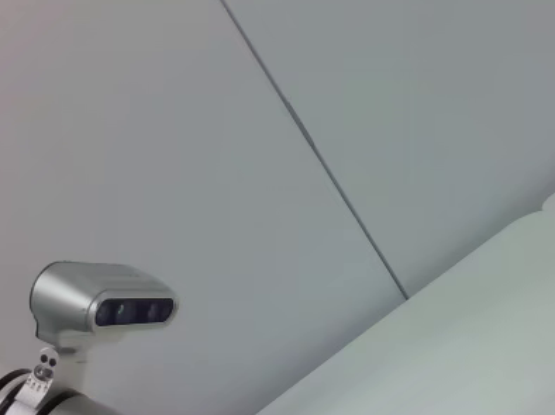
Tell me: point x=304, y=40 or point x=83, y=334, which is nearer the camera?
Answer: point x=83, y=334
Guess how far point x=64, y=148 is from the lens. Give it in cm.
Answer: 79.6
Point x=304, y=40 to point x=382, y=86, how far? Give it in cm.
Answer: 9.1
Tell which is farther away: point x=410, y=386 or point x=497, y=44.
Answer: point x=497, y=44
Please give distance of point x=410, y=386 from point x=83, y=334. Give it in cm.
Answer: 28.0
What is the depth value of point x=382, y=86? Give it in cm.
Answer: 86.1
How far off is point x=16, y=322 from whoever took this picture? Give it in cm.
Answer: 79.9
